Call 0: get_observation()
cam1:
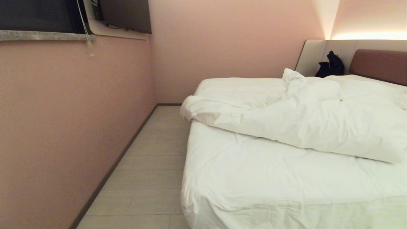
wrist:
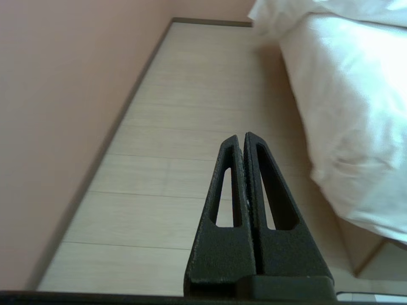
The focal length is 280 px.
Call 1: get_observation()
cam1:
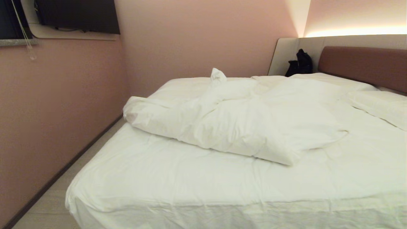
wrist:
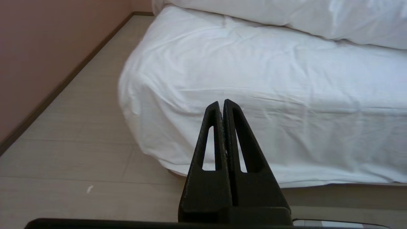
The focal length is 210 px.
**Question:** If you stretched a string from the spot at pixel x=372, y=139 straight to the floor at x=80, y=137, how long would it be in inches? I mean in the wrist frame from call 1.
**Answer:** 43.7

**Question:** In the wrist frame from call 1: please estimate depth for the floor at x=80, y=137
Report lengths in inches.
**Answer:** 39.1

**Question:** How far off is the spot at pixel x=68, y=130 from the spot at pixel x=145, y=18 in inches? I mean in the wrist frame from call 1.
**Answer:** 65.8

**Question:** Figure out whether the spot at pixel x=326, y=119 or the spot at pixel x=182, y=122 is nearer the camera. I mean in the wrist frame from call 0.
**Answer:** spot at pixel x=326, y=119

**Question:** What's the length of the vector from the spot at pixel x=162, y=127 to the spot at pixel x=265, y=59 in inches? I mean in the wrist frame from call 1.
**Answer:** 11.0

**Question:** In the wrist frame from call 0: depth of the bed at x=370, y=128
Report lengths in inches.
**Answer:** 17.1

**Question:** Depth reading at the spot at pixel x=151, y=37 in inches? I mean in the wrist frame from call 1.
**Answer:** 21.2

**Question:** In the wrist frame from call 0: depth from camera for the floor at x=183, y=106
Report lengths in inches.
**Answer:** 54.8

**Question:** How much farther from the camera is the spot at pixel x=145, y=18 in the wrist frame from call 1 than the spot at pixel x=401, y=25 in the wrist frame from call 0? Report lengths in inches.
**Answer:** 63.5

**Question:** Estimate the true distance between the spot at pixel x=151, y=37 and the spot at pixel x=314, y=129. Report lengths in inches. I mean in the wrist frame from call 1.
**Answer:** 17.8

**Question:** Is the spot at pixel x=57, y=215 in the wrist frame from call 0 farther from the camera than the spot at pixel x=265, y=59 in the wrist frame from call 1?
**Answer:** yes

